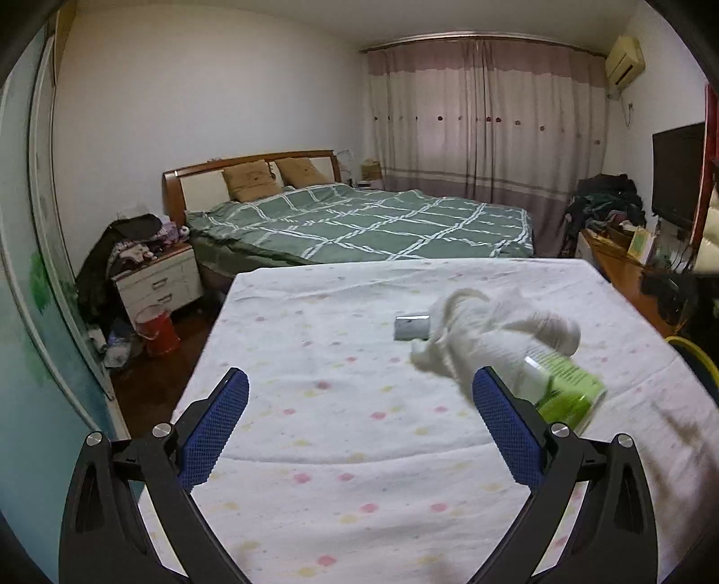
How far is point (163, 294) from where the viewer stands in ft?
4.784

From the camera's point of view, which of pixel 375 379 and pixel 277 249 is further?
pixel 277 249

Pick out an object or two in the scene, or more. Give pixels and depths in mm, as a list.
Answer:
- green checked bed [360,225]: 1427 mm
- red bucket [157,330]: 1271 mm
- crumpled white tissue wad [485,333]: 210 mm
- pale dotted cloth [342,431]: 185 mm
- green-labelled plastic bottle [562,387]: 138 mm
- white bedside cabinet [157,281]: 1405 mm

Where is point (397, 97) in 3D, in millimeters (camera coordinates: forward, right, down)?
(2730, 506, -2437)

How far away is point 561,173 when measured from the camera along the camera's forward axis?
2050 millimetres

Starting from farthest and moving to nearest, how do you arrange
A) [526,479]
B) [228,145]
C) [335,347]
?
[228,145] > [335,347] > [526,479]

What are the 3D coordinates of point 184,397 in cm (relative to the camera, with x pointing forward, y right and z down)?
(20.8, -16.0, 9.4)

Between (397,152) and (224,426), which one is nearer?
(224,426)

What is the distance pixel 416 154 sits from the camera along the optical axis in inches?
115.65

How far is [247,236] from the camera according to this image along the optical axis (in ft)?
4.433

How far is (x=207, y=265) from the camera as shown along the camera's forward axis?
61.44 inches

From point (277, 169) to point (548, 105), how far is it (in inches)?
113.00

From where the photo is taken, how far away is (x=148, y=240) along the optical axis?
4.353 ft

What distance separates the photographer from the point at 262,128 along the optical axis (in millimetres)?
2124

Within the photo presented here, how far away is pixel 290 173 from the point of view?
91.54 inches

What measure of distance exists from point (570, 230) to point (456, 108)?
1.808 meters

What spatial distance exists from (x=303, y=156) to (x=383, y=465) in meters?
2.912

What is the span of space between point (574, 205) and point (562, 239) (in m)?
0.651
